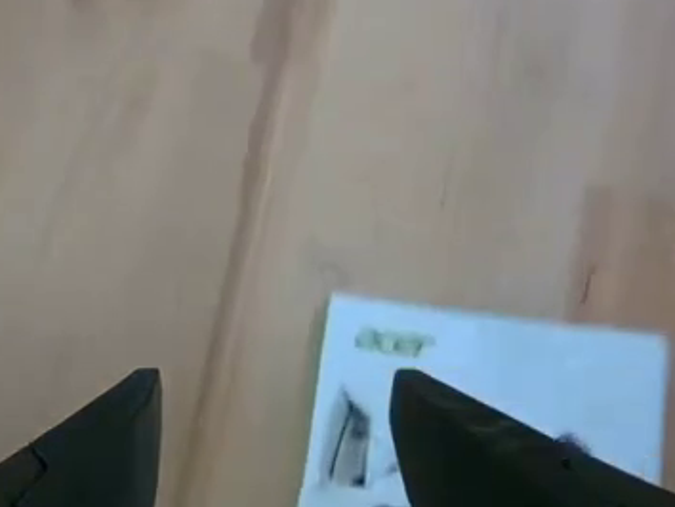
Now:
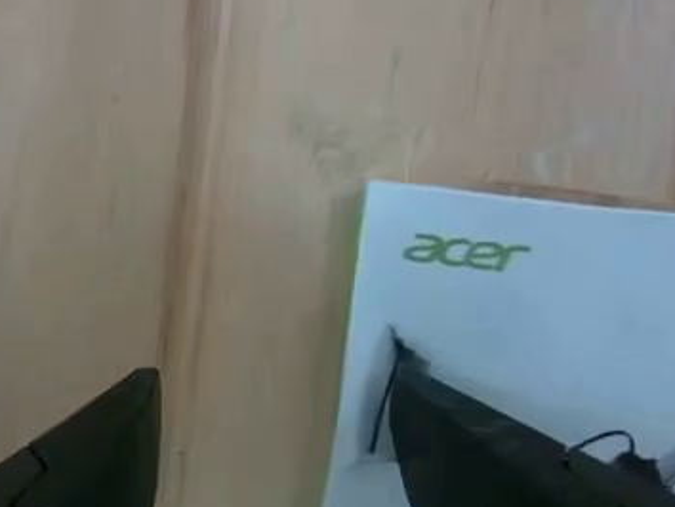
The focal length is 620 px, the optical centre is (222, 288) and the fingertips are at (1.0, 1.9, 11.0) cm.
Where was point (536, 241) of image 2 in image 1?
[439, 337]
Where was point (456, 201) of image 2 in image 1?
[389, 308]
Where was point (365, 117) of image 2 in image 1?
[353, 253]
